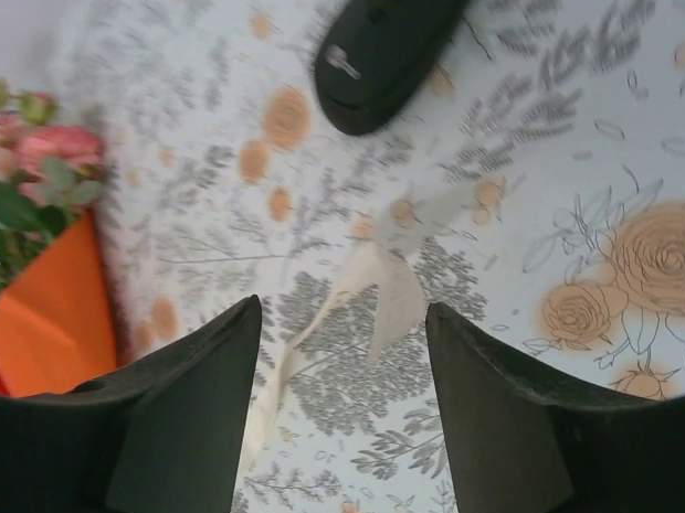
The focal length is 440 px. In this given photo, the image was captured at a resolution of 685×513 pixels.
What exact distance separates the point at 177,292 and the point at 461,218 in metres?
0.256

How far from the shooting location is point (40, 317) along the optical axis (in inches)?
14.58

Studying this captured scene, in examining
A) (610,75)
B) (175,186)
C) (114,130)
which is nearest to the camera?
(610,75)

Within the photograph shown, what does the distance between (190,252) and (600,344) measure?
0.959 feet

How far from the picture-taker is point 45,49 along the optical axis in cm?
48.1

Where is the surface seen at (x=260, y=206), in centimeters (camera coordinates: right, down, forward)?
(-5.7, -3.4, 30.1)

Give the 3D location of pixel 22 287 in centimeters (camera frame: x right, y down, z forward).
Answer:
(-27.0, 2.6, 36.7)

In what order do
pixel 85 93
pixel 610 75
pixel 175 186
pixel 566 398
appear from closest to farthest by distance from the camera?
pixel 566 398 → pixel 610 75 → pixel 175 186 → pixel 85 93

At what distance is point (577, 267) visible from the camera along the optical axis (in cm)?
18.8

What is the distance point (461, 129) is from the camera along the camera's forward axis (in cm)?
21.3

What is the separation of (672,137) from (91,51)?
1.567ft

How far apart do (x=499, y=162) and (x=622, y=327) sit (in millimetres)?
89

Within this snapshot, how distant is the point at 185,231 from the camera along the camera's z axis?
13.99 inches

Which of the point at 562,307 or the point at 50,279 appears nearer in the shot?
the point at 562,307

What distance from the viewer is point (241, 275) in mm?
319

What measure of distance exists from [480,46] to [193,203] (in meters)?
0.239

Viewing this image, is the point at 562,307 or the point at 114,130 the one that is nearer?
the point at 562,307

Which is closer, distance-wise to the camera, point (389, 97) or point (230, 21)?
point (389, 97)

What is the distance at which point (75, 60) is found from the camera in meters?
0.441

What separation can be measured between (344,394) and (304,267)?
8.4cm

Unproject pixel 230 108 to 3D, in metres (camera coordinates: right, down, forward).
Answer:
(-0.080, -0.106, 0.311)

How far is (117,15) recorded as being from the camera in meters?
0.387

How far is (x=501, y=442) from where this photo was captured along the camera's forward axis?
8.0cm
